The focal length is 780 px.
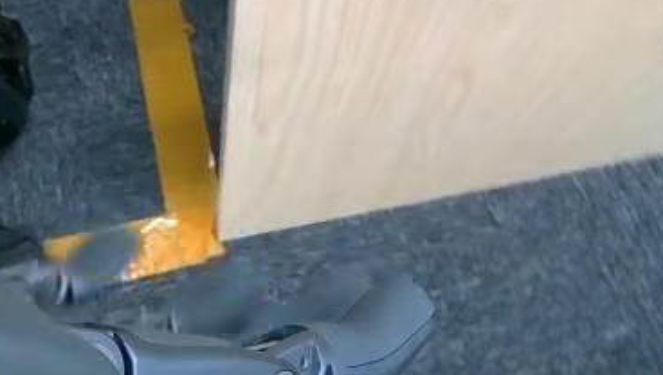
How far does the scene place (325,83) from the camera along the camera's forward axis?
21.78 inches

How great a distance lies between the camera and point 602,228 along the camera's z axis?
2.899ft

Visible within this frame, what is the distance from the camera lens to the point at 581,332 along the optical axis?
32.90 inches

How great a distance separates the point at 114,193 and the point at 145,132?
0.080m

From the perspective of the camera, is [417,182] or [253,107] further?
[417,182]

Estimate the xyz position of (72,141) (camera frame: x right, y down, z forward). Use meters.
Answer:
(-0.284, -0.050, 0.824)

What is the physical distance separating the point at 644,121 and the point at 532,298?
208mm

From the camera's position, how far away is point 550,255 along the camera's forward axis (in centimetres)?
86.2

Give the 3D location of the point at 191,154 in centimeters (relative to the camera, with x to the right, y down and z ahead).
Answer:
(-15.4, -3.7, 84.2)

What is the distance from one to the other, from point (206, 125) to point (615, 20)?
442 mm

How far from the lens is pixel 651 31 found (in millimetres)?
621

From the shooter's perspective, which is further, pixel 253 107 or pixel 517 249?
pixel 517 249

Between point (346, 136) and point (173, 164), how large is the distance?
26.1cm

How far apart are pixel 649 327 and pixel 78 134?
62.7 cm

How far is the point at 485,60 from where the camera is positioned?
0.587 metres

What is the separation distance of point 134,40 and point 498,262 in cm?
47.4

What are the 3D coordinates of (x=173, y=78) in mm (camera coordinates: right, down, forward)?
(-182, -126, 874)

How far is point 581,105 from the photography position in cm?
72.6

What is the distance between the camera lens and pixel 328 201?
30.62 inches

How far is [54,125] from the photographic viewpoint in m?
0.827
